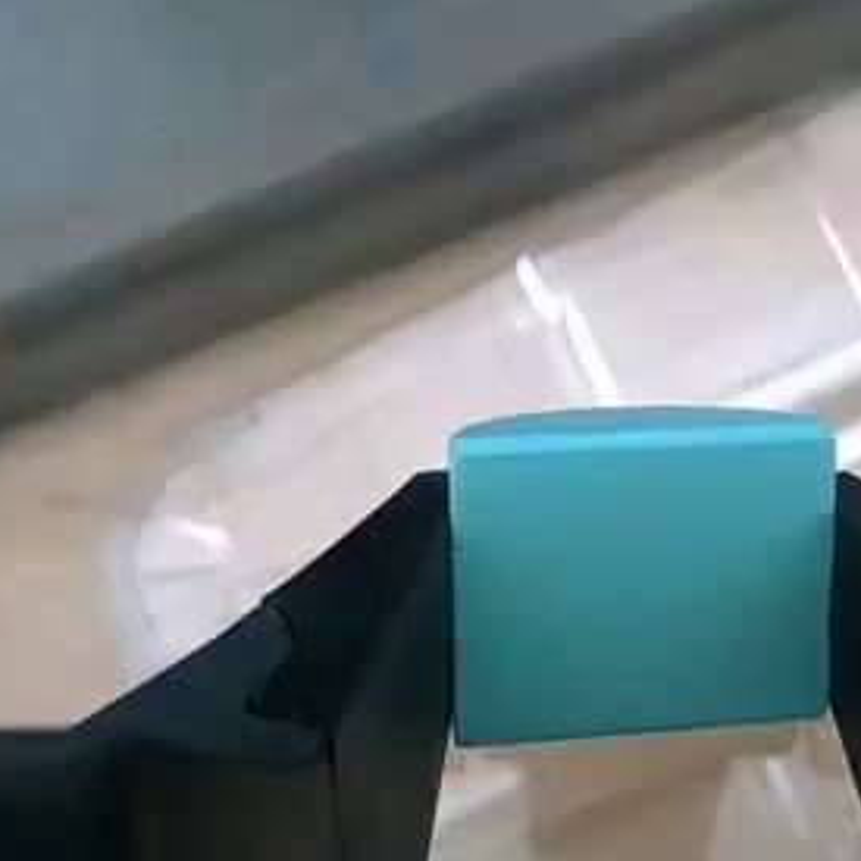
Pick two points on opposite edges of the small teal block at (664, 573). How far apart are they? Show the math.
Physical size: about 3.4 cm
Edges: (456, 578), (828, 570)
Size in the image = sqrt((828 - 456)^2 + (578 - 570)^2) = 372 px
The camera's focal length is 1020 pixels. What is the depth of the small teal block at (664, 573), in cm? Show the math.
Distance = focal length * physical size / size in the image = 1020 * 3.4 / 372 = 9.3 cm
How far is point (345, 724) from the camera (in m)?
0.064
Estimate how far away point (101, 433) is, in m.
0.214
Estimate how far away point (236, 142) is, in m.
0.210
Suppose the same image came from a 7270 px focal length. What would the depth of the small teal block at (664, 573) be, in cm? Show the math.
Distance = focal length * physical size / size in the image = 7270 * 3.4 / 372 = 66.4 cm
